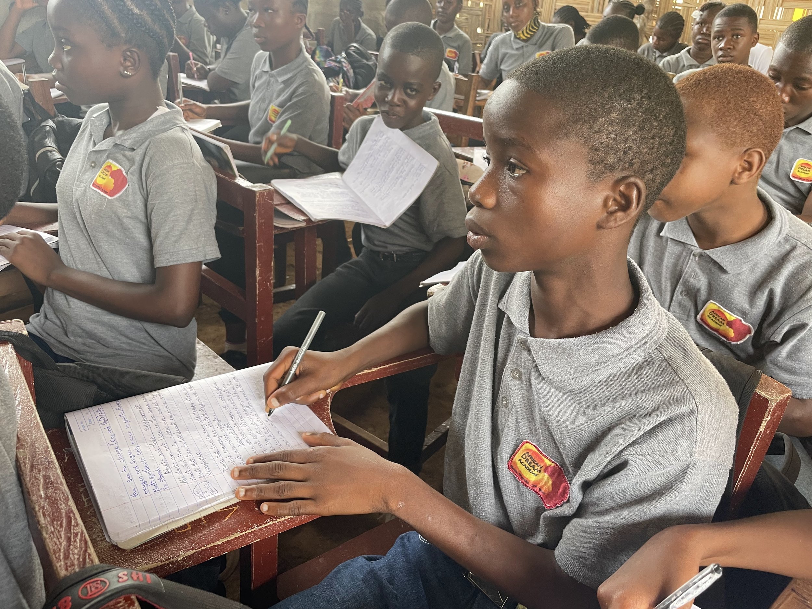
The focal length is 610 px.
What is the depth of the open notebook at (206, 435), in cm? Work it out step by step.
Edges: (94, 506), (322, 421)
Physical size ~ 33.1 cm
Size in the image = sqrt((322 - 94)**2 + (506 - 421)**2) = 243 px
Distance = focal length * physical size / size in the image = 610 * 33.1 / 243 = 83.1 cm
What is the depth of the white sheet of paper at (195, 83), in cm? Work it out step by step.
Edges: (180, 80), (207, 84)
Physical size ~ 16.9 cm
Size in the image = sqrt((207 - 180)**2 + (84 - 80)**2) = 27 px
Distance = focal length * physical size / size in the image = 610 * 16.9 / 27 = 381.8 cm
